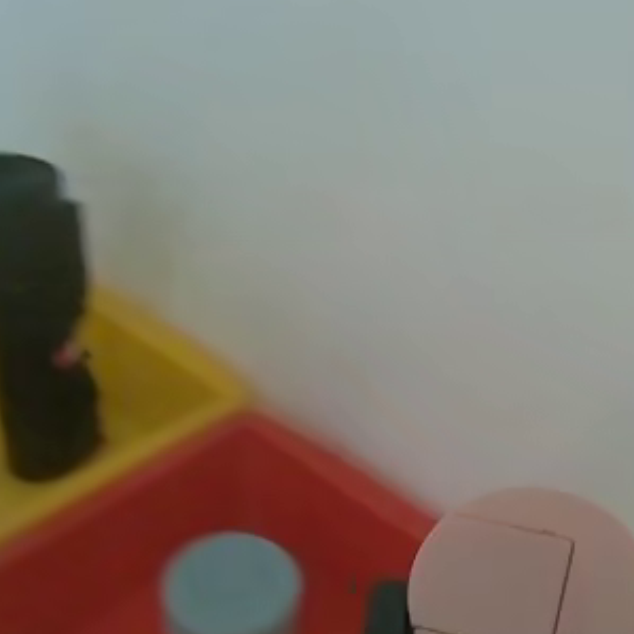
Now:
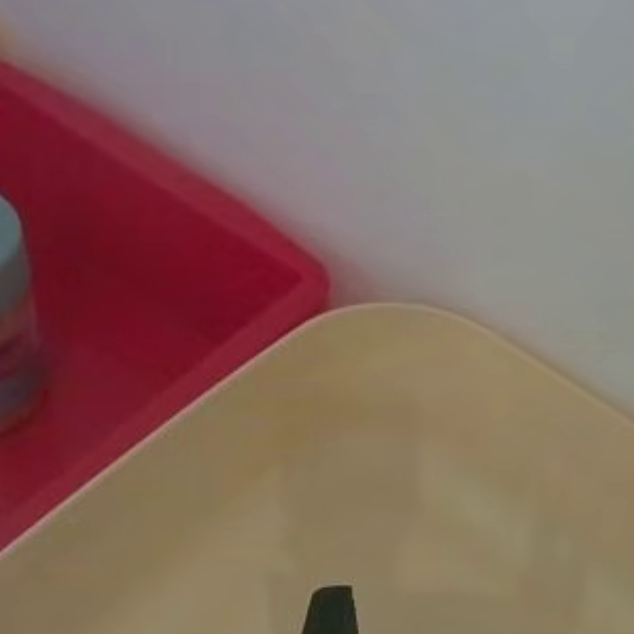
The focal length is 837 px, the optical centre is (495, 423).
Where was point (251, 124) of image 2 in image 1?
[464, 469]
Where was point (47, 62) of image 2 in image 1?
[294, 409]
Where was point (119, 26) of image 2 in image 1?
[361, 390]
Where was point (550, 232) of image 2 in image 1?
out of view
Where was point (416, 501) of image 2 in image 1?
out of view
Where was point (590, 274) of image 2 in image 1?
out of view
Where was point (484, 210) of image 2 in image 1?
out of view
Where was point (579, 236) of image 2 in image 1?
out of view
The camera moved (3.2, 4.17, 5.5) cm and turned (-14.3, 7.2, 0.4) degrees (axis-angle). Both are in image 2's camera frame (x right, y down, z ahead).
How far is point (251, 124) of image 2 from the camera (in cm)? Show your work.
Match in image 1: (464, 469)
Lens distortion: small
With the camera's turn undone = (464, 469) rotated by (14.3, -7.2, -0.4) degrees = (355, 258)
Parallax in y = 258 − 124 = 134 px
Pixels from centre = 258 − 423 = -165 px
Depth = (focal length × move down − pixels from centre × move ahead) / parallax = (837 × 4.17 − (-165) × 5.5) / 134 = (3490.29 − (-907.5)) / 134 = 4397.79 / 134 = 32.8 cm
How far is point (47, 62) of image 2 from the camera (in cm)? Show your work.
Match in image 1: (294, 409)
Lens distortion: too large to triangulate
Depth ≈ 35.6 cm
